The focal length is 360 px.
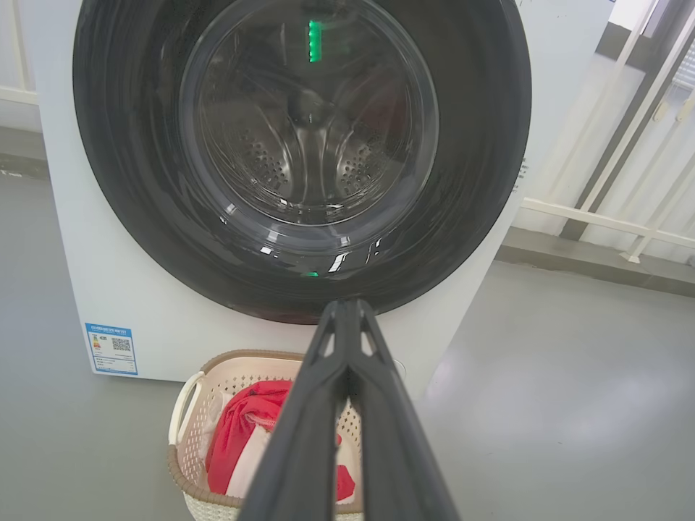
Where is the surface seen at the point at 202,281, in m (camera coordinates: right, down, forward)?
(-0.186, 0.028, 0.455)

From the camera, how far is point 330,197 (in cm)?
48.1

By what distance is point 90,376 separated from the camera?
1.933 feet

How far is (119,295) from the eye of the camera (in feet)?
1.63

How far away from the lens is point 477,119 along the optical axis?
1.242ft

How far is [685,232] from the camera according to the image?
1.61 m

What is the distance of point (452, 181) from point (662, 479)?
76.4 centimetres

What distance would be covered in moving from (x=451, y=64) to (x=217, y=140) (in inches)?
11.20

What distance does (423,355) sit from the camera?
61.1 cm

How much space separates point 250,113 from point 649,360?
4.158 feet

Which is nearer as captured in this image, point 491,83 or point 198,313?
point 491,83

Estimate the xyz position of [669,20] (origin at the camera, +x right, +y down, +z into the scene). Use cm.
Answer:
(114.1, -85.1, 116.9)

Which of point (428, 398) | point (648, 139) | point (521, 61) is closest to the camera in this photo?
point (521, 61)

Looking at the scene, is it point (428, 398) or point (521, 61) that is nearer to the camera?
point (521, 61)

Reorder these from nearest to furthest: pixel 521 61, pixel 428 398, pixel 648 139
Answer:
pixel 521 61 < pixel 428 398 < pixel 648 139

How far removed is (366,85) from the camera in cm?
39.3

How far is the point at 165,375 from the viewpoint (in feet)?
1.94

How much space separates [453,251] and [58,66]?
0.48 metres

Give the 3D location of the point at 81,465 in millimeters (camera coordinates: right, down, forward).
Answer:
(-362, 280, 473)

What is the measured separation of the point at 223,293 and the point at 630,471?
83.2cm

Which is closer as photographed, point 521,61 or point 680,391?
point 521,61

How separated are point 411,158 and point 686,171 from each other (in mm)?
1705

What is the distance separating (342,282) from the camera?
0.47 meters
